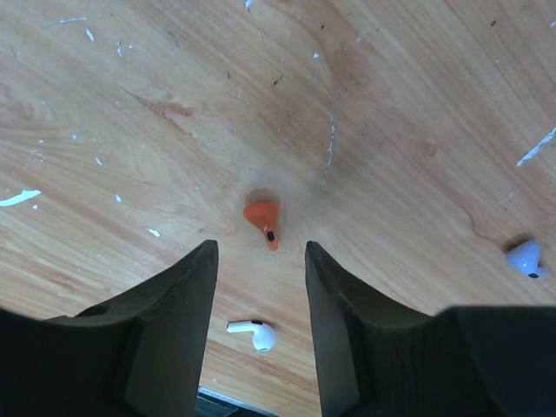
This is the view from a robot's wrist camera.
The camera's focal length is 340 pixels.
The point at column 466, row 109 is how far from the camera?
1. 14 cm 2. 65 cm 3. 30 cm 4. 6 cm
1
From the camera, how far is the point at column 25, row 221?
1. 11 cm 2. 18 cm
2
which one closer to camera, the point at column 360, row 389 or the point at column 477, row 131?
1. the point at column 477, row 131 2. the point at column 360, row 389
2
